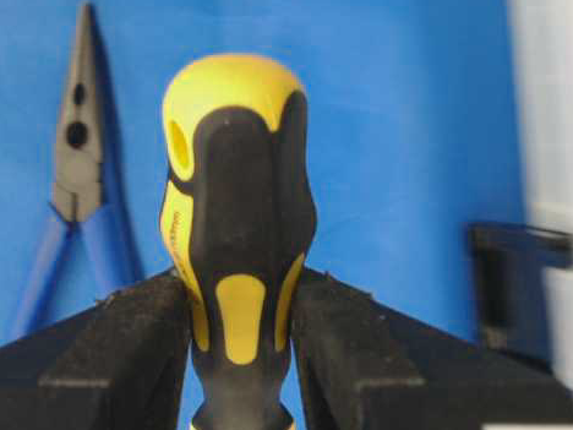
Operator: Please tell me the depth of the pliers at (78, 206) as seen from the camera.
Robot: 28.2 cm
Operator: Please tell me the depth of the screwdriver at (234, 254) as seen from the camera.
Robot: 12.1 cm
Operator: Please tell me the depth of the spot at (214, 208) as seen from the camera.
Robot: 11.8 cm
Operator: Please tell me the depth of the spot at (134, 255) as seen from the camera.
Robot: 28.9 cm
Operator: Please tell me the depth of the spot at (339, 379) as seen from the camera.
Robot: 10.3 cm
